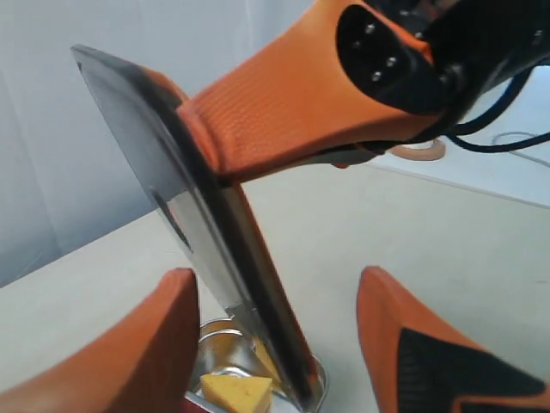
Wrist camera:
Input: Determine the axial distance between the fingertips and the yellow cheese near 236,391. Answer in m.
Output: Approx. 0.215 m.
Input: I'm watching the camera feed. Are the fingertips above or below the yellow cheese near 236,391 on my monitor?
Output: The fingertips appear above the yellow cheese near 236,391 in the image.
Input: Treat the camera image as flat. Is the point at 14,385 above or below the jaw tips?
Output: In the camera image, the point at 14,385 is below the jaw tips.
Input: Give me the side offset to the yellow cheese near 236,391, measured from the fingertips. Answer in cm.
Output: Roughly 3.8 cm to the left for the yellow cheese near 236,391.
